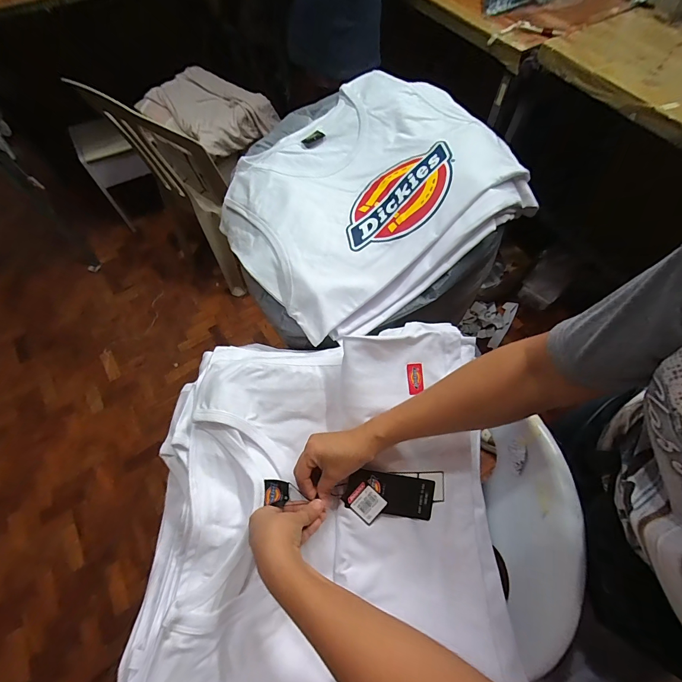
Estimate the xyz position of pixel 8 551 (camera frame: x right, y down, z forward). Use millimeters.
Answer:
(-1016, 641, 1042)

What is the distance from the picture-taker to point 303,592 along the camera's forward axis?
0.916ft

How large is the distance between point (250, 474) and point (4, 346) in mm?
1534

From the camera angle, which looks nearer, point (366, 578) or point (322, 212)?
point (366, 578)

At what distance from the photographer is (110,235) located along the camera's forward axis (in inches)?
62.15

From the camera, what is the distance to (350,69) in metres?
0.984

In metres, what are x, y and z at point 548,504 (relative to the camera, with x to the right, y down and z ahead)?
(0.249, 0.196, 0.410)

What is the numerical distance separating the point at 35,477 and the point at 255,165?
127.8 centimetres

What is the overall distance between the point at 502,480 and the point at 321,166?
586 millimetres

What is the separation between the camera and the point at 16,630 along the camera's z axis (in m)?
0.953

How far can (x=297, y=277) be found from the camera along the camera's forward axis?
20.17 inches

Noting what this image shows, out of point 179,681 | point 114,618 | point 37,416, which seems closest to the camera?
point 179,681

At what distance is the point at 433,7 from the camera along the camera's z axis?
81.2 centimetres

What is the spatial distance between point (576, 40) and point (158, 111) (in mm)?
1097

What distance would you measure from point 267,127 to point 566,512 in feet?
3.891

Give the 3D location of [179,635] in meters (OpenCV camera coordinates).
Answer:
(-0.149, 0.271, 0.314)

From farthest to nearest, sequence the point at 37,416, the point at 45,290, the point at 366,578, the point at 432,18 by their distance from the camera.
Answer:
the point at 45,290, the point at 37,416, the point at 432,18, the point at 366,578

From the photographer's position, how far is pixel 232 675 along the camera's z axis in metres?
0.338

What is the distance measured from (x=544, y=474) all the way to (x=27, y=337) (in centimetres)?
175.3

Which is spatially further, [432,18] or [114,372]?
[114,372]

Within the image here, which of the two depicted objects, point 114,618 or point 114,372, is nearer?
point 114,618

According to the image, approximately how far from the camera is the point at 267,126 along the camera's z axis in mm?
1058

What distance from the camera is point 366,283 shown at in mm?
514
